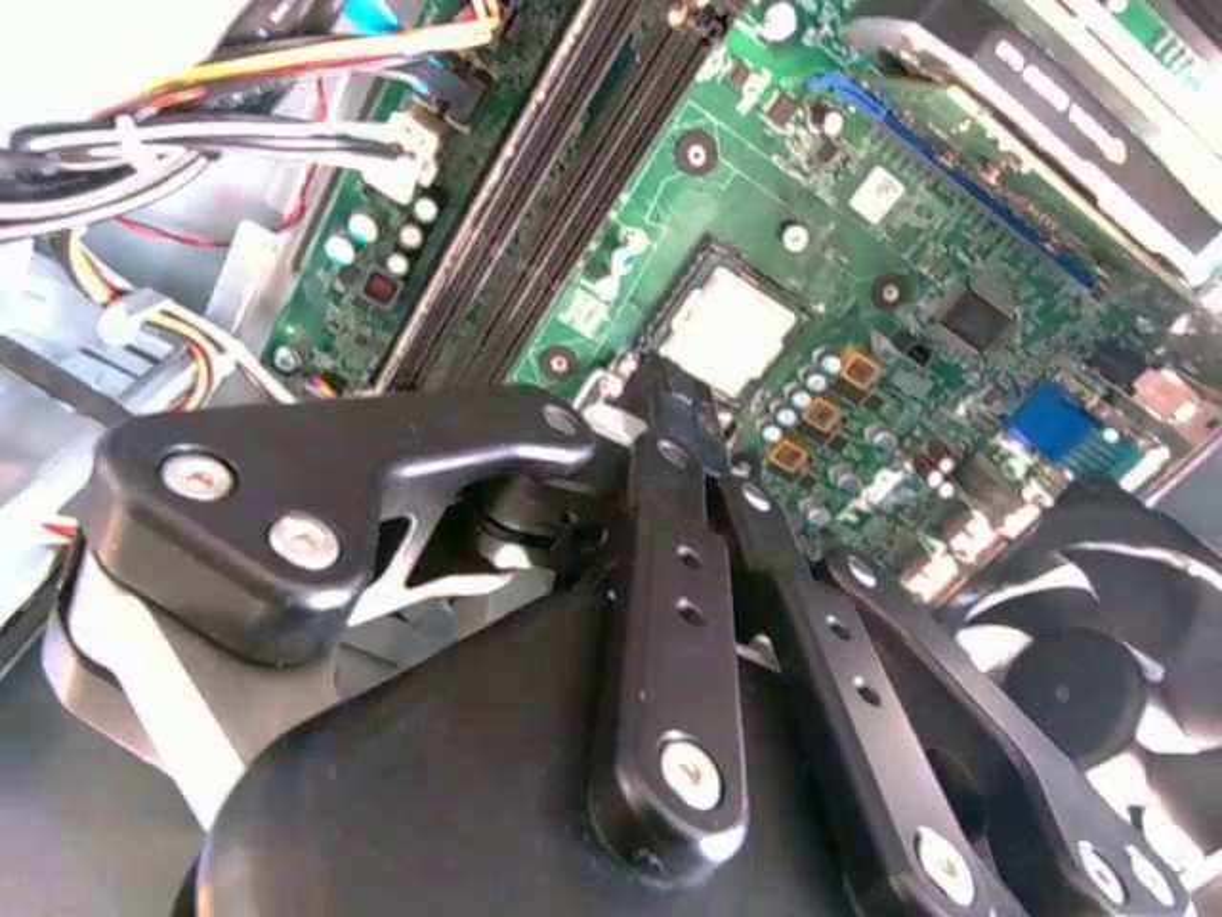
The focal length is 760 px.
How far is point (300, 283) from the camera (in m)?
0.227
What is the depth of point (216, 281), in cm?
23.7
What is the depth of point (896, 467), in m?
0.267
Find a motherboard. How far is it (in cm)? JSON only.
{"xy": [783, 199], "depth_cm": 22.0}
